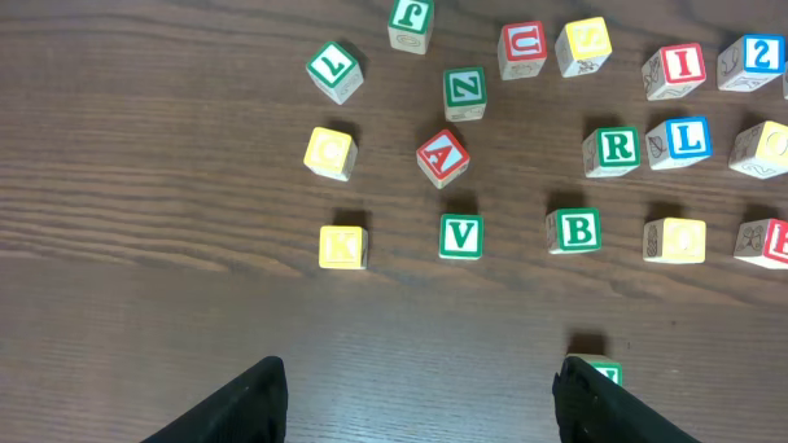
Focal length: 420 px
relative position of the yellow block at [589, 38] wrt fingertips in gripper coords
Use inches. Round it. You'd move 5 in to the right, 3 in up and 11 in forward.
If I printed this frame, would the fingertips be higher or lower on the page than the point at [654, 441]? The fingertips are higher in the frame.
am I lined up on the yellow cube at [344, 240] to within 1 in no
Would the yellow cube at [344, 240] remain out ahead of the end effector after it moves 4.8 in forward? yes
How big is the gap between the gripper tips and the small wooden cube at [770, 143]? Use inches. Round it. Around 13 in to the small wooden cube at [770, 143].
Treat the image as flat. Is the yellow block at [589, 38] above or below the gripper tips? The yellow block at [589, 38] appears above the gripper tips in the image.
